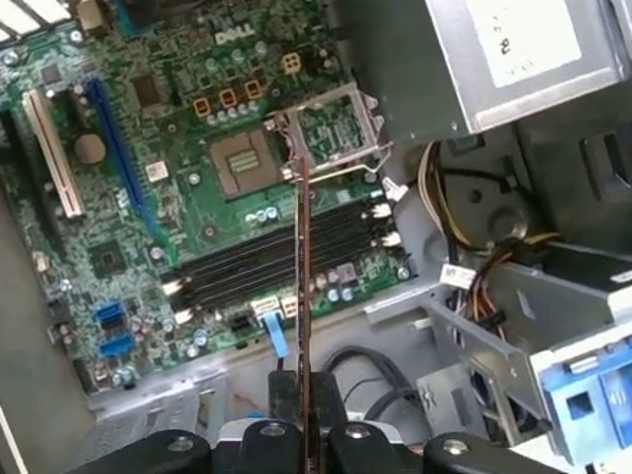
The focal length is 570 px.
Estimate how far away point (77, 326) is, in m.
0.391
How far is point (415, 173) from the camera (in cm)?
40.9
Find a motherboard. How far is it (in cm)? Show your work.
Location: (144, 146)
Edge pixels: (22, 232), (377, 112)
Apparent size = sqrt((377 - 22)^2 + (232 - 112)^2) = 375 px
Actual size ≈ 25.1 cm
Depth = focal length * actual size / apparent size = 570 * 25.1 / 375 = 38.2 cm
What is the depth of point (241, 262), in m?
0.390
